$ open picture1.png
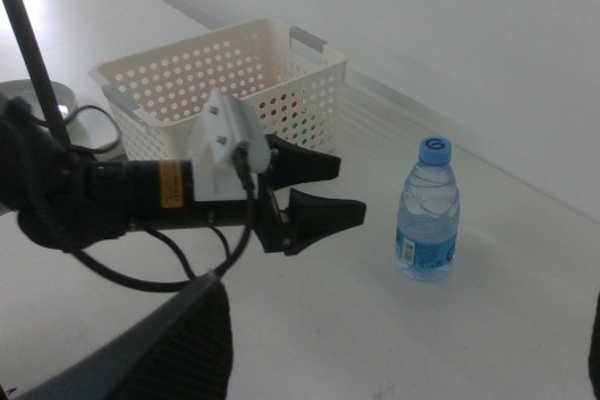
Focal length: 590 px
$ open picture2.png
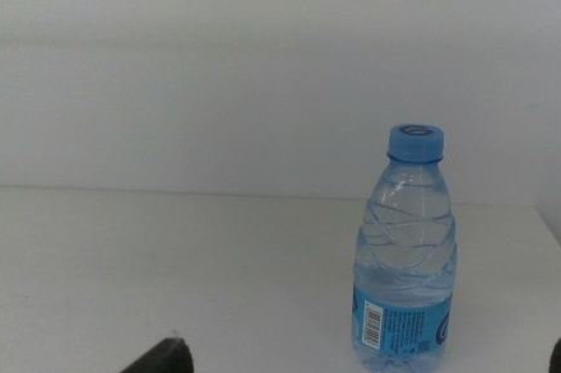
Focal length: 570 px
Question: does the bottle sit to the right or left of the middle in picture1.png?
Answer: right

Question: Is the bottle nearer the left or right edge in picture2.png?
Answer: right

